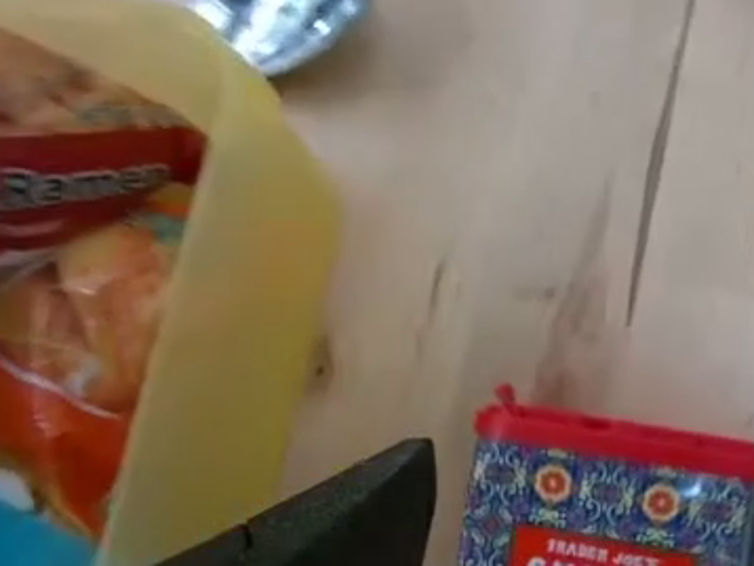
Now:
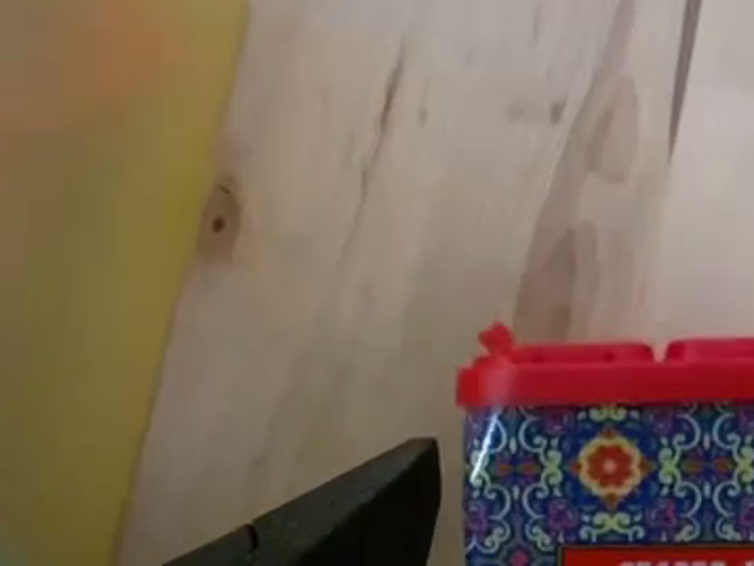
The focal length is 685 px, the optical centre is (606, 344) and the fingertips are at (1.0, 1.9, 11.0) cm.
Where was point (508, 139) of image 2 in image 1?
[516, 312]
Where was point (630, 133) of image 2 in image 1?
[601, 310]
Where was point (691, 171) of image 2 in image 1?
[643, 336]
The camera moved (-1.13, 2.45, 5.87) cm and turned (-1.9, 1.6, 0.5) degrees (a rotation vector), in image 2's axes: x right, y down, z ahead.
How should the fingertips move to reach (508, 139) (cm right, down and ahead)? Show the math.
In image 1: (516, 312)
Lens distortion: small
With the camera's turn undone = (516, 312) rotated by (1.9, -1.6, -0.5) degrees = (496, 290)
Parallax in y = 290 - 139 = 151 px
Pixels from centre = 290 - 344 = -54 px
Depth = (focal length · move down - pixels from centre · move ahead) / parallax = (685 · 2.45 - (-54) · 5.87) / 151 = (1678.25 - (-316.98)) / 151 = 1995.23 / 151 = 13.2 cm
Right of the camera = (x - centre x) · depth / focal length = (508 - 606) · 13.2 / 685 = -1.9 cm
Down from the camera = (y - centre y) · depth / focal length = (139 - 344) · 13.2 / 685 = -4.0 cm
Offset = (right, down, depth) - fingertips = (-1.9, -4.0, 13.2) - (1.0, 1.9, 11.0) = (-2.9, -5.9, 2.2) cm
If I closed now, would that point be between the fingertips? no
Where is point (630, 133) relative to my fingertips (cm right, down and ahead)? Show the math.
In image 1: (601, 310)
Lens distortion: small
With the camera's turn undone = (601, 310) rotated by (1.9, -1.6, -0.5) degrees = (581, 287)
Parallax in y = 287 - 133 = 154 px
Pixels from centre = 287 - 344 = -57 px
Depth = (focal length · move down - pixels from centre · move ahead) / parallax = (685 · 2.45 - (-57) · 5.87) / 154 = (1678.25 - (-334.59)) / 154 = 2012.84 / 154 = 13.1 cm
Right of the camera = (x - centre x) · depth / focal length = (630 - 606) · 13.1 / 685 = 0.5 cm
Down from the camera = (y - centre y) · depth / focal length = (133 - 344) · 13.1 / 685 = -4.0 cm
Offset = (right, down, depth) - fingertips = (0.5, -4.0, 13.1) - (1.0, 1.9, 11.0) = (-0.5, -5.9, 2.1) cm
If I closed now, would that point be between the fingertips? no
